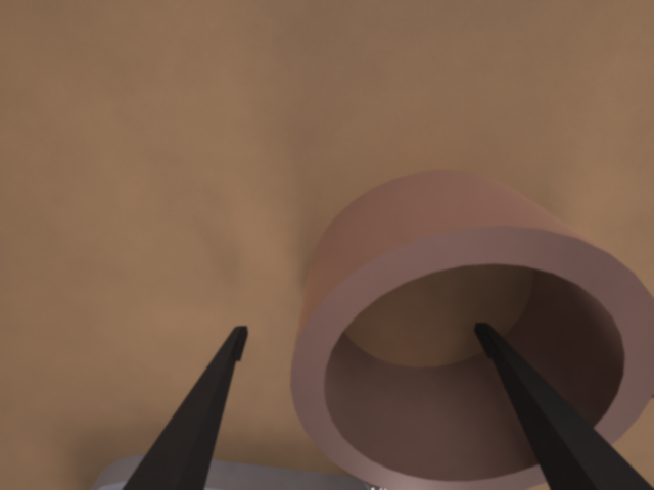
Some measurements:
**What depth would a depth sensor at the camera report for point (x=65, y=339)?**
Roughly 15.7 cm

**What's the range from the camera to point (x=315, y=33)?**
Roughly 10.4 cm

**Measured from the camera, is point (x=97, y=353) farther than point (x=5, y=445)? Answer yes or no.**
No

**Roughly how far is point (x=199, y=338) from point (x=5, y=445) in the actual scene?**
Roughly 13.6 cm

